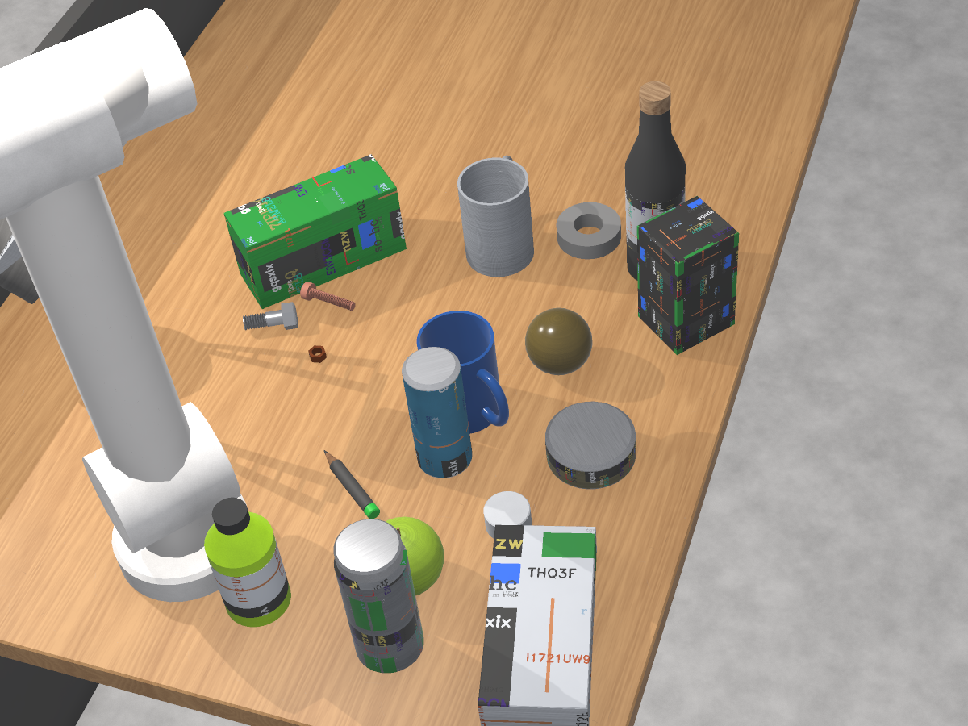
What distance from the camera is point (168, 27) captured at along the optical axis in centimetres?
196.3

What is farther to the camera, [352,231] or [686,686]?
[686,686]

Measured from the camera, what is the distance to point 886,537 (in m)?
2.171

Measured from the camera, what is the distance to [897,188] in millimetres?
2631

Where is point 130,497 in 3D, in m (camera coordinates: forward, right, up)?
(1.362, -0.300, -0.114)

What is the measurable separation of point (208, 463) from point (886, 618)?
3.486 ft

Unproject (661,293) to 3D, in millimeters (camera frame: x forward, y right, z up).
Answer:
(1574, 173, 68)

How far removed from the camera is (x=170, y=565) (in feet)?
4.727

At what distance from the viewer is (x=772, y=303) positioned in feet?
8.135

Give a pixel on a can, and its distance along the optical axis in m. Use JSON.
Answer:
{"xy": [590, 444], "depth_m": 1.495}

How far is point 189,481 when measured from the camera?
1381mm

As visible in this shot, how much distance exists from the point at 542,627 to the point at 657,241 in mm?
399

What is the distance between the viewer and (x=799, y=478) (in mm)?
2250

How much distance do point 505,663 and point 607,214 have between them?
57.4 cm

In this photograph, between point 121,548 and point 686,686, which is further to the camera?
point 686,686

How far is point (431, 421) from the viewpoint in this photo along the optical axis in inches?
57.50

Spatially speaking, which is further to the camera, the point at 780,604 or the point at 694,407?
the point at 780,604

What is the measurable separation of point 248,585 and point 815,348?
1.261 meters
